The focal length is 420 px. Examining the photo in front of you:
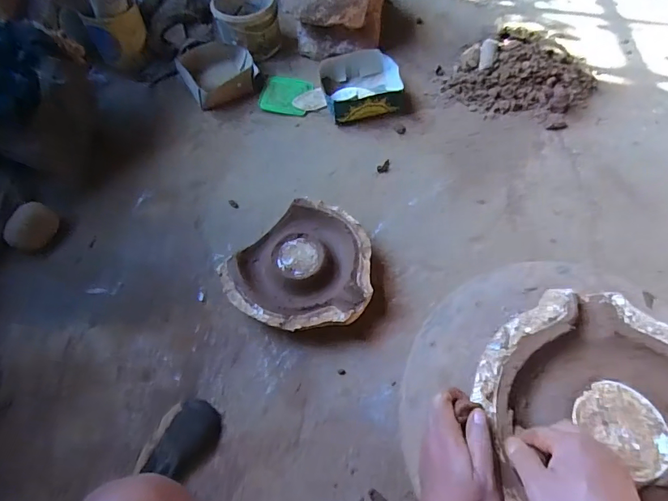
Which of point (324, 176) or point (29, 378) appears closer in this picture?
point (29, 378)

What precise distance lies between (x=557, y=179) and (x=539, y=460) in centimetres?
78.2

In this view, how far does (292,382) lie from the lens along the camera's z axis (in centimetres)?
79.6

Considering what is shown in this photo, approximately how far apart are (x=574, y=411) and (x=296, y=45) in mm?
1178

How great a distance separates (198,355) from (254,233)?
0.289 metres

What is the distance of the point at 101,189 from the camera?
3.414 ft

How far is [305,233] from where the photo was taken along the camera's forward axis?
868mm

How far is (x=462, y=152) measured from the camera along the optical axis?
104.9 cm

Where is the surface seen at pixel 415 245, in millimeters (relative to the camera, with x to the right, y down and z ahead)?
(183, -12, 948)

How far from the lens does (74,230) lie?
0.990 m

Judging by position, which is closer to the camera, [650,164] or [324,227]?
[324,227]

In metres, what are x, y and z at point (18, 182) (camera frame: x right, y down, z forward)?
(-0.724, -0.156, 0.972)

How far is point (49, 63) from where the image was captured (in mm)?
919

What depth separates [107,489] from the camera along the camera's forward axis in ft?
1.138

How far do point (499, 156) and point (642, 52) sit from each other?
0.644 meters

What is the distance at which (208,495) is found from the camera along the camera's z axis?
69.8 centimetres

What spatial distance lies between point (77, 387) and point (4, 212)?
44.9 centimetres

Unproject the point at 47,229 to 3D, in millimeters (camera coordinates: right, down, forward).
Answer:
(-664, -49, 983)

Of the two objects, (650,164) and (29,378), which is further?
(650,164)

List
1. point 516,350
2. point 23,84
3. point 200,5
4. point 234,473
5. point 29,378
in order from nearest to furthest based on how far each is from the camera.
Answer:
point 516,350 < point 234,473 < point 29,378 < point 23,84 < point 200,5

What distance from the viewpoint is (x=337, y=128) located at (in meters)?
1.109

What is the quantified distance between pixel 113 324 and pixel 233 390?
294mm

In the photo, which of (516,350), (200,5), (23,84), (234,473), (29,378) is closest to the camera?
(516,350)
